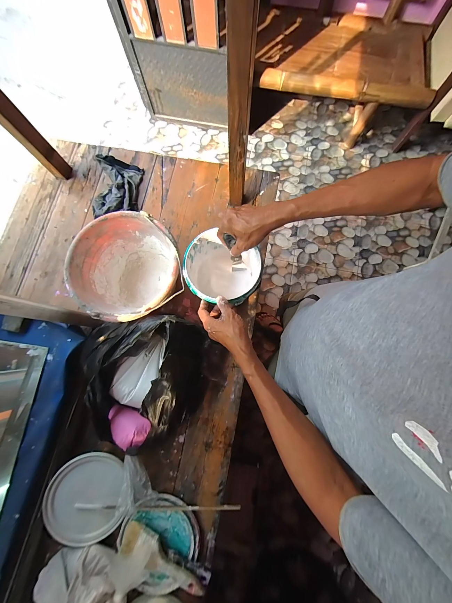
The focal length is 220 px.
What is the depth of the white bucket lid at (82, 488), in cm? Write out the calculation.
Edge pixels: (82, 454), (82, 547)
Actual span ≈ 21.3 cm
Span in pixels = 547 - 454 = 93 px
Distance from the camera = focal length × actual span / span in pixels = 220 × 21.3 / 93 = 50.4 cm
